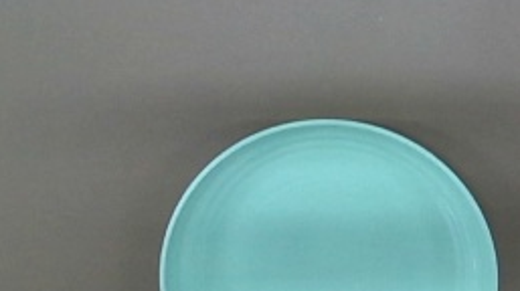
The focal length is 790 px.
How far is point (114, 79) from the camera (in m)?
0.467
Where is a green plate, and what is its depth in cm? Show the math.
Position in the image: (326, 275)
Edges: (160, 278), (496, 278)
Apparent span = 496 - 160 = 336 px
True span ≈ 19.7 cm
Distance from the camera = focal length * true span / apparent span = 790 * 19.7 / 336 = 46.3 cm
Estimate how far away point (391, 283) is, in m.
0.481
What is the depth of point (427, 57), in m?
0.463
